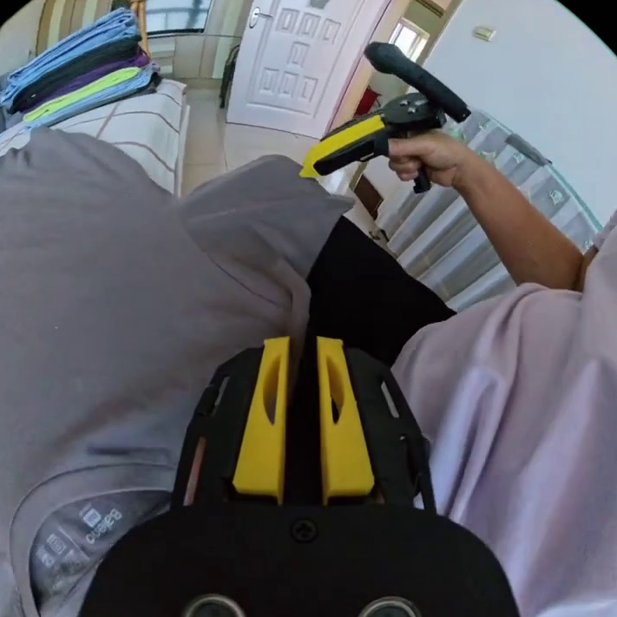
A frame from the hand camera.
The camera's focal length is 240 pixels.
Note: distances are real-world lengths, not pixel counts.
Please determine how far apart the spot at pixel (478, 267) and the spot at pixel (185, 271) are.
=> 1091 millimeters
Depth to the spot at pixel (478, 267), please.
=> 899 millimeters
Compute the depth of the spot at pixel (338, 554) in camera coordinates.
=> 35 millimeters
